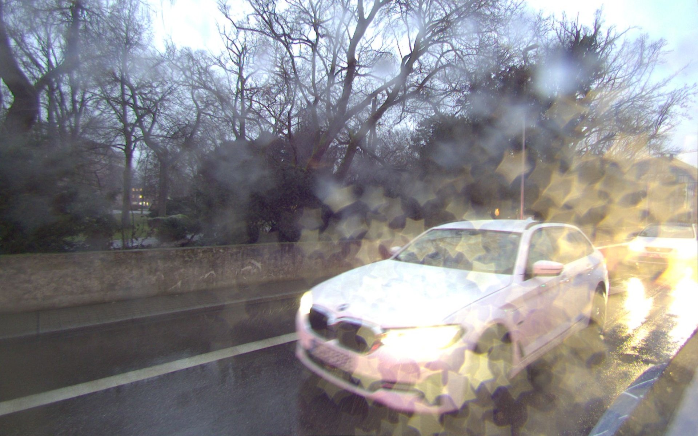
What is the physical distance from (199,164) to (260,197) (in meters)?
24.2

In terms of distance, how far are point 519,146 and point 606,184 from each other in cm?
1303

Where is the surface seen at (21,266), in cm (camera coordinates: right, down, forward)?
(-444, 70, 496)

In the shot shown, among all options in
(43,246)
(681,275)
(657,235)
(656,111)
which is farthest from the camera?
(656,111)

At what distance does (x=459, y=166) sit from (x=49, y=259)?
512 inches

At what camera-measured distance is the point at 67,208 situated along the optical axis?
22.1 feet

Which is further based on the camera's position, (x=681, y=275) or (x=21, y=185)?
(x=681, y=275)

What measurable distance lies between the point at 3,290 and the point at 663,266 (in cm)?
1578

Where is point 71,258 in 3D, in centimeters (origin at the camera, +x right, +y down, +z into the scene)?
(-401, 63, 530)

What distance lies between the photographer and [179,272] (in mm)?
6294

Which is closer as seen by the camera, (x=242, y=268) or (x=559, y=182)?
(x=242, y=268)

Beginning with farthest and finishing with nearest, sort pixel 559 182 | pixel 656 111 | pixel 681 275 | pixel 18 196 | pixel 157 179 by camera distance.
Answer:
1. pixel 157 179
2. pixel 656 111
3. pixel 559 182
4. pixel 681 275
5. pixel 18 196

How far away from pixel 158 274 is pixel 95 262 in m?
0.92

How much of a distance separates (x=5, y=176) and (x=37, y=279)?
6.12ft

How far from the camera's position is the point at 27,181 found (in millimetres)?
5835

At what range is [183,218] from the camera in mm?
12272

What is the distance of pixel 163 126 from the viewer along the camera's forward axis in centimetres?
1886

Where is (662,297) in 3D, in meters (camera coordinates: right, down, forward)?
(9.79, 2.46, 11.12)

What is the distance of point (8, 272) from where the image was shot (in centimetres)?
487

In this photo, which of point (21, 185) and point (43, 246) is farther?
point (43, 246)

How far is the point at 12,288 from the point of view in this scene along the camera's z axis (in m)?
4.91

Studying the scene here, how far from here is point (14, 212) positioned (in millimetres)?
5718

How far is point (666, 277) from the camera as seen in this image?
11.1 metres
